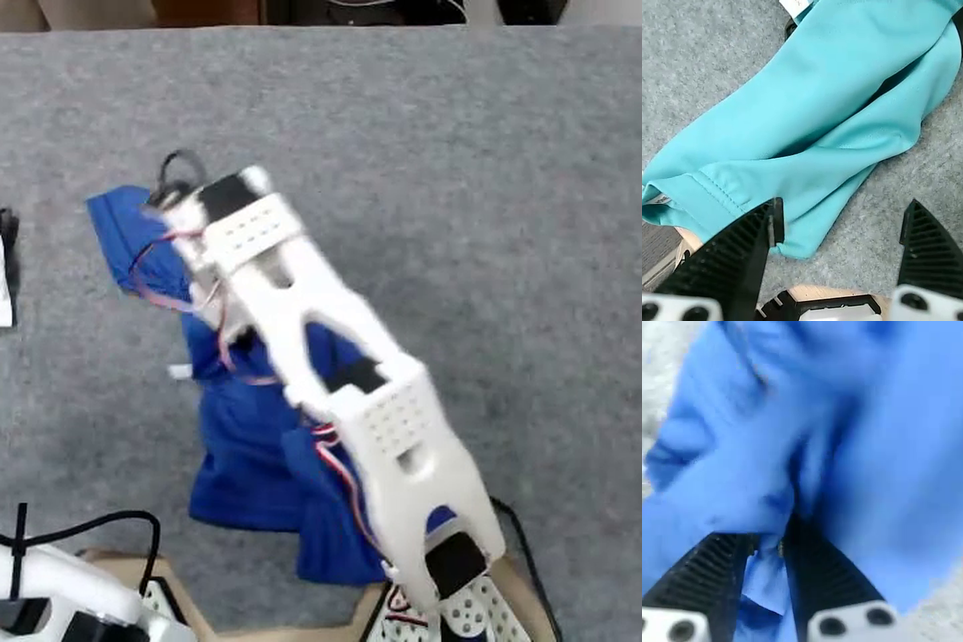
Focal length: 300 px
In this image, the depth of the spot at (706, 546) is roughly 10.5 cm.
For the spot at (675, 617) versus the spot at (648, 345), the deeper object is the spot at (648, 345).
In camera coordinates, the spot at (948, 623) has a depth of 20.8 cm.
